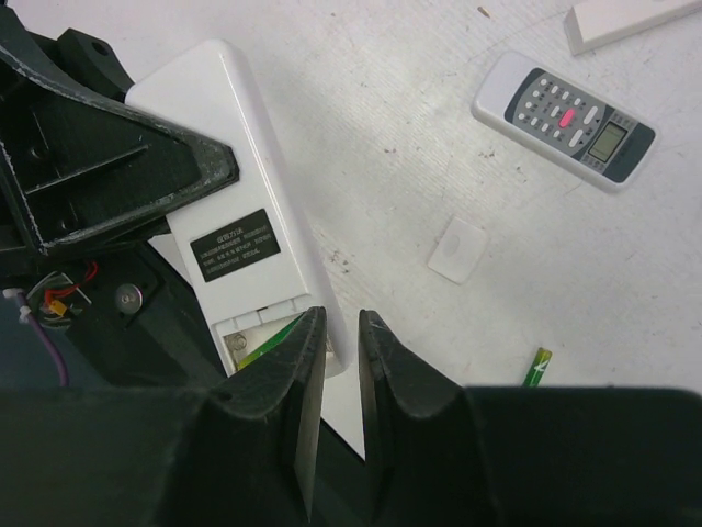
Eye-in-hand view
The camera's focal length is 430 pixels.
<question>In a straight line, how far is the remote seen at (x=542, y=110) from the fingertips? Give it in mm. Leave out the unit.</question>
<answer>263</answer>
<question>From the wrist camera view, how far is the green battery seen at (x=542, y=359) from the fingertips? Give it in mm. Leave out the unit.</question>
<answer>257</answer>
